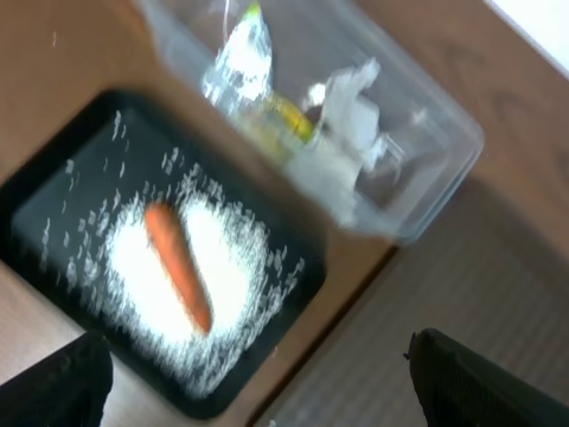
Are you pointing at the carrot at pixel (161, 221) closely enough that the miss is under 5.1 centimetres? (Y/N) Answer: N
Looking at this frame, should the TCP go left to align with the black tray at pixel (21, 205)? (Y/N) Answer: Y
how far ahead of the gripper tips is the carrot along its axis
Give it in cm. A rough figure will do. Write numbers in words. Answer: Twenty-four centimetres
